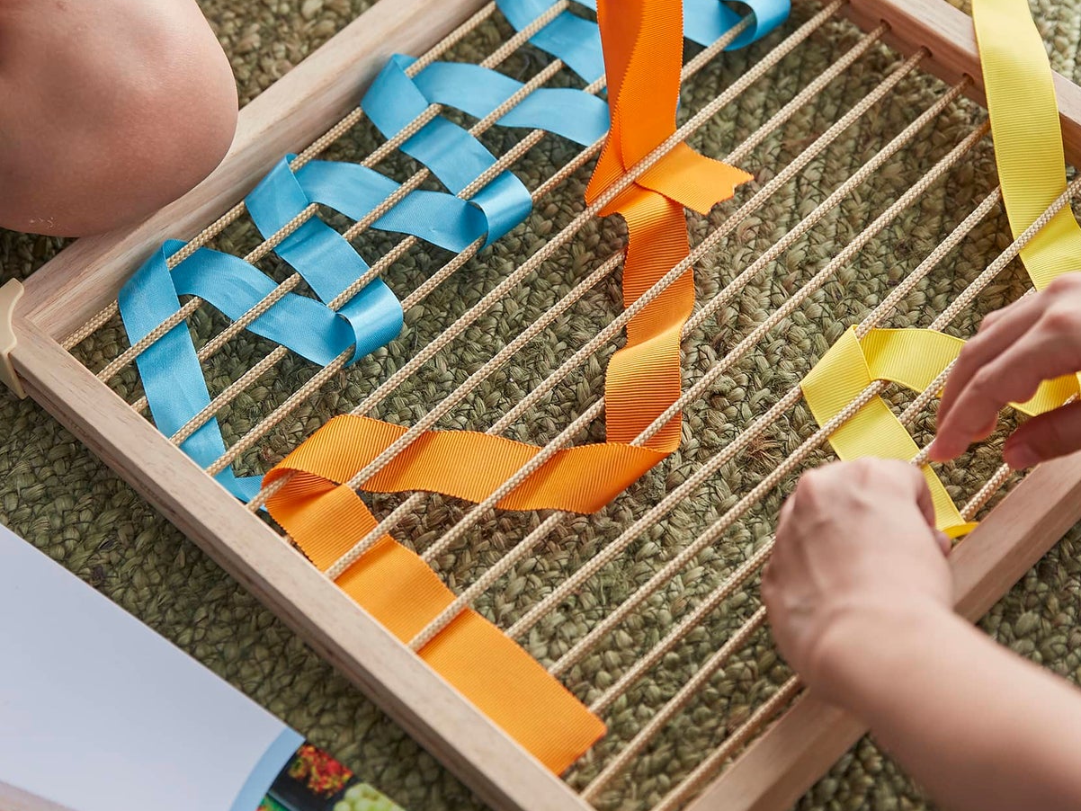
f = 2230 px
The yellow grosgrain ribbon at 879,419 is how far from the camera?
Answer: 79.9 centimetres or so.
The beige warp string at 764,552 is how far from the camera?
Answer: The beige warp string at 764,552 sits about 77.0 centimetres away.
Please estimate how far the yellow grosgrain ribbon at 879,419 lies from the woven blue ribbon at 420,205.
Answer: My estimate is 19.5 centimetres.
